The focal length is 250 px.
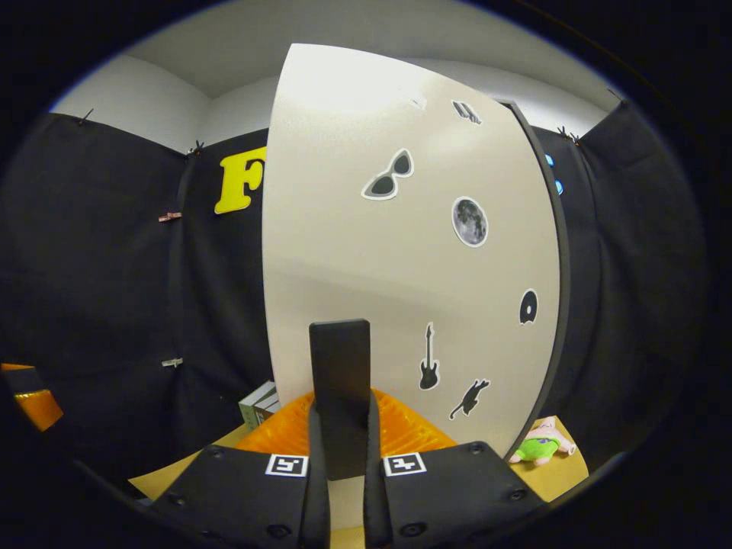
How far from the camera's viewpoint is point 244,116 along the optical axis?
77.3 centimetres

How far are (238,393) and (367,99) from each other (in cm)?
103.4

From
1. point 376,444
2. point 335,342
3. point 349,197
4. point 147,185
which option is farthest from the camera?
point 147,185

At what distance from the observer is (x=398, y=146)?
0.146m

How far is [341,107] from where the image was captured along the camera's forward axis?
140 mm

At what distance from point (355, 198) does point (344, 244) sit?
0.033 m

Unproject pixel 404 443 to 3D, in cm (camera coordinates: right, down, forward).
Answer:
(1.9, 8.1, 8.1)

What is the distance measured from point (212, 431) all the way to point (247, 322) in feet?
2.317

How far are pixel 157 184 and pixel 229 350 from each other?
84.7cm

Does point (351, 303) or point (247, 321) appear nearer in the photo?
point (351, 303)

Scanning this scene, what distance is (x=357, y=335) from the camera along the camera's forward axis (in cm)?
12.0

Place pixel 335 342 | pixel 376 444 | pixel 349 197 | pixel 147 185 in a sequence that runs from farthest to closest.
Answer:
pixel 147 185 > pixel 349 197 > pixel 335 342 > pixel 376 444

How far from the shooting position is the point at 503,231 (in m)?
0.158

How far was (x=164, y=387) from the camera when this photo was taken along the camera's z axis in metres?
0.668

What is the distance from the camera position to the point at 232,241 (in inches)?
28.43

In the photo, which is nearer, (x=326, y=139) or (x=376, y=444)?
(x=376, y=444)

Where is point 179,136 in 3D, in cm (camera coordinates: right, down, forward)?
(-86.0, -76.6, 72.8)

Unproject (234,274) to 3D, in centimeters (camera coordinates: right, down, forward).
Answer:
(-43.4, -0.1, 72.7)

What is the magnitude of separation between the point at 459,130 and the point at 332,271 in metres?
0.157

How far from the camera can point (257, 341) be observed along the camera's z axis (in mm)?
739

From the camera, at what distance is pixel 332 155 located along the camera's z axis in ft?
0.464

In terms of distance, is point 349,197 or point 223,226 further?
point 223,226

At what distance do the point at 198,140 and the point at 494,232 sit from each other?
120.6 cm
